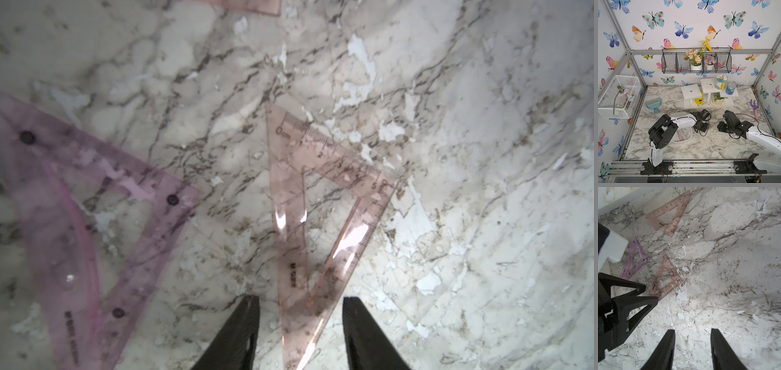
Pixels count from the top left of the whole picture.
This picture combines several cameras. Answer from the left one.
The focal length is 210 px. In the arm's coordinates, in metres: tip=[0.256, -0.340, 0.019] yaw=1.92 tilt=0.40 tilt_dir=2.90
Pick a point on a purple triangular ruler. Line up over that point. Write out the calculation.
Purple triangular ruler: at (97, 223)
Going straight down, the gripper lands at: (295, 293)
Offset right in the picture ≈ -0.079 m
Offset up in the picture ≈ 0.040 m
Picture right, in the arm's axes = (cos(yaw), sin(yaw)) = (cos(1.92), sin(1.92)) = (-0.342, 0.940)
Picture up, in the arm's axes = (-sin(yaw), cos(yaw)) = (-0.940, -0.342)
Move = offset right · picture right + offset up · picture up = -0.079 · (-0.342, 0.940) + 0.040 · (-0.940, -0.342) = (-0.011, -0.088) m
New position = tip + move = (0.256, -0.340) + (-0.011, -0.088) = (0.245, -0.428) m
Length of the move = √((-0.011)² + (-0.088)²) = 0.089 m
Lined up already (within 0.02 m)? 0.089 ≥ 0.02, so no
